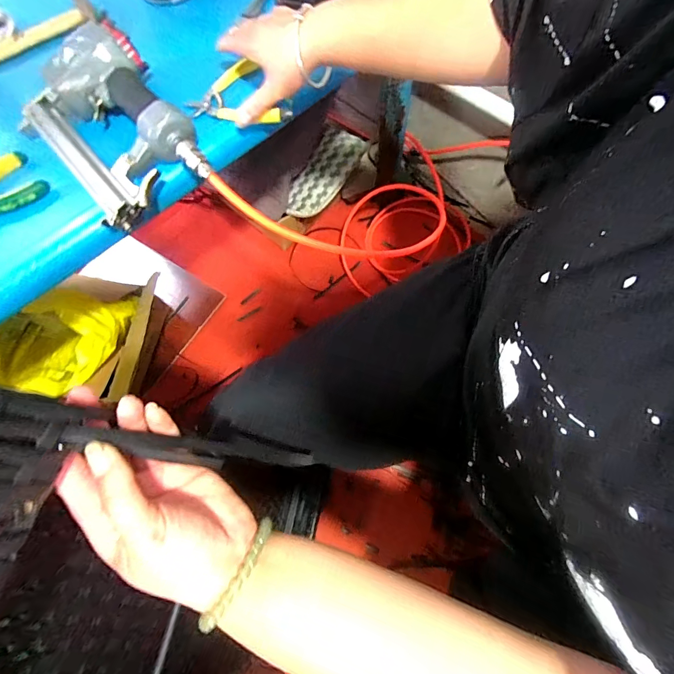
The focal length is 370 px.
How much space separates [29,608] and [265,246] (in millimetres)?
853

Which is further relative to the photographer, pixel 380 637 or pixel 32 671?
pixel 32 671

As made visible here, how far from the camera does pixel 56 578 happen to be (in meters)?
0.282

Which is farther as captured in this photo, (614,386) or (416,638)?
(416,638)

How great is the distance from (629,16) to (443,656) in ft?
1.190

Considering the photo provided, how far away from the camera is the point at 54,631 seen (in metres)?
0.291

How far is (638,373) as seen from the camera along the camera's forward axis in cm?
16.2

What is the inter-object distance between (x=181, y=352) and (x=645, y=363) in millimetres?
909

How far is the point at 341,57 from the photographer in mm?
362

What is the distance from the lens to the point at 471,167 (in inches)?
35.32

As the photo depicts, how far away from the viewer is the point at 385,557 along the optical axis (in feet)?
2.362

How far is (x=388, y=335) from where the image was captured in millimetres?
368

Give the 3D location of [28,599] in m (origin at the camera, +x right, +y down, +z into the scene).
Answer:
(-0.215, 0.183, 0.263)

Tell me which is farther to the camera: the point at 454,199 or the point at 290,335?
the point at 454,199

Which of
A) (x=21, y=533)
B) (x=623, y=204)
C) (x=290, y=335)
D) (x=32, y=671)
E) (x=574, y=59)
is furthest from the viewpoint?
(x=290, y=335)

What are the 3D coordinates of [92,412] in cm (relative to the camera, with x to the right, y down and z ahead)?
(-14.5, 4.4, 22.2)

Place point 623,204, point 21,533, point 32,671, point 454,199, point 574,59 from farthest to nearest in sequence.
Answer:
point 454,199
point 32,671
point 574,59
point 21,533
point 623,204

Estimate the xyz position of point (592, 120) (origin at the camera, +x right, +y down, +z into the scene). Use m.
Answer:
(0.147, -0.125, 0.209)

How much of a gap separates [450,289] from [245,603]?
11.88 inches

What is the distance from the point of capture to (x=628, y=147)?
0.575ft

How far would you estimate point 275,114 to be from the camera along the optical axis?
0.440 metres

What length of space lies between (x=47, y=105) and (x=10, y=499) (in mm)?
470

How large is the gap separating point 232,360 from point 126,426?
66.5 cm
